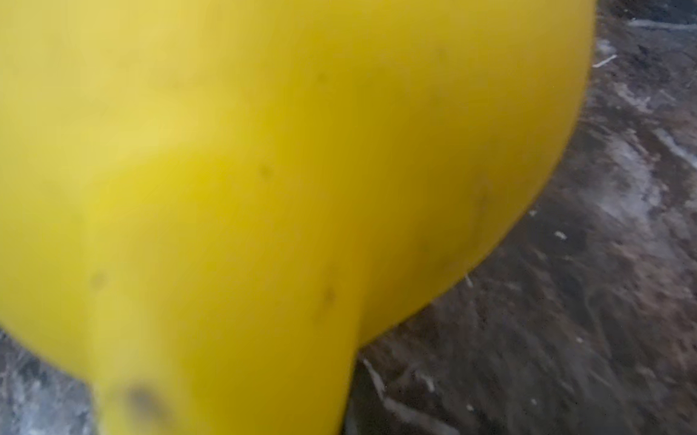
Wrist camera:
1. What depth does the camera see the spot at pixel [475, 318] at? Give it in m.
0.118 m.
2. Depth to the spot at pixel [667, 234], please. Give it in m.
0.133 m.
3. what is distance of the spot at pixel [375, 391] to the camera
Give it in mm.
108 mm.
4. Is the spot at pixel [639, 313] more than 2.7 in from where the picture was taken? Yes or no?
Yes.
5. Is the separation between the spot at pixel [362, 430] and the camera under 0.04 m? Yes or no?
No.
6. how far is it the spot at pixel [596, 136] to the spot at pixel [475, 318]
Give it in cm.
7.9 cm.
